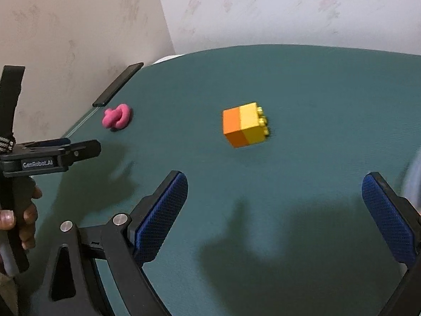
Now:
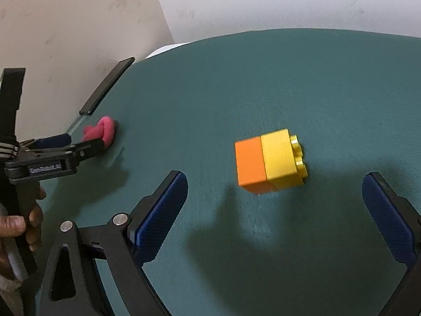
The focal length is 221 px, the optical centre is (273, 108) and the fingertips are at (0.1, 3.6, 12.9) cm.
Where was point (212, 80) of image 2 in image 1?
[208, 81]
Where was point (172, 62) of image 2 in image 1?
[174, 67]
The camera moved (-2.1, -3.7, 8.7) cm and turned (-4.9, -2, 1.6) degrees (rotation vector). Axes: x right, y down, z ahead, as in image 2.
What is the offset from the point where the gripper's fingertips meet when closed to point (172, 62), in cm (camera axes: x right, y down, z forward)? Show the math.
Match in image 1: (174, 67)
Lens distortion: too large to triangulate
Estimated depth: about 29.6 cm
Right of the camera: about -15.0 cm
Down from the camera: about -6.9 cm
From the fingertips = (right, down, depth) - fingertips = (-15.0, -6.9, 29.6) - (0.1, 3.6, 12.9) = (-15.1, -10.5, 16.7) cm
Would the fingertips close on that exact spot? no
